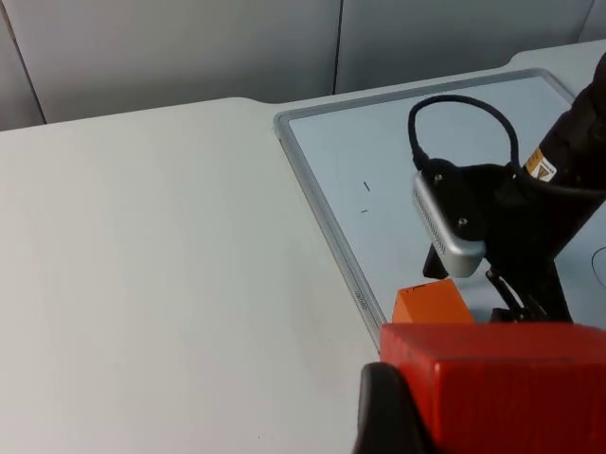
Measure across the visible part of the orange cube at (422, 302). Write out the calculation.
Actual span ≈ 5.7 cm
Edge pixels: (395, 302), (464, 302)
Span in pixels = 464 - 395 = 69 px
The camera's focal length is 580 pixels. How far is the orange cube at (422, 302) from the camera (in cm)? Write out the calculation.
Depth = focal length × actual span / span in pixels = 580 × 5.7 / 69 = 47.9 cm
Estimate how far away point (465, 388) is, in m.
0.10
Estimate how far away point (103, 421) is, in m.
0.47
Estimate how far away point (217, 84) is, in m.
0.82
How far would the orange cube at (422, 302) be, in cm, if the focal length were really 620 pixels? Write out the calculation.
Depth = focal length × actual span / span in pixels = 620 × 5.7 / 69 = 51.2 cm
